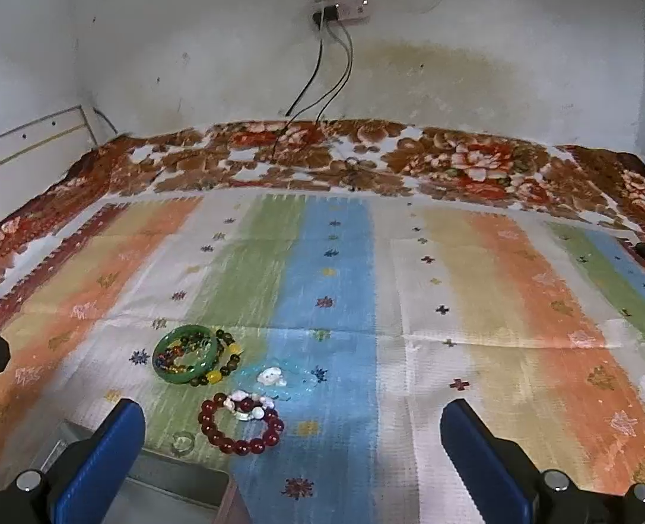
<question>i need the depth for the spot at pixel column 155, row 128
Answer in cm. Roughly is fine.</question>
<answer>Depth: 117 cm.</answer>
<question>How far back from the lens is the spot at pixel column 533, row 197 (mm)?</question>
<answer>807 mm from the camera.</answer>
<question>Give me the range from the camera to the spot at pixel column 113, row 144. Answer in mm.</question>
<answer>1072 mm or so.</answer>
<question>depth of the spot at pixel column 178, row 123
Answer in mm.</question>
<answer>Looks like 1162 mm.</answer>
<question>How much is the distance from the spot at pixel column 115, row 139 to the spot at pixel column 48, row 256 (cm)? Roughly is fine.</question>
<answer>I'd say 74 cm.</answer>
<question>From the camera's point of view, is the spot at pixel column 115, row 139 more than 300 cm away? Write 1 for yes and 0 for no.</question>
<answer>0</answer>
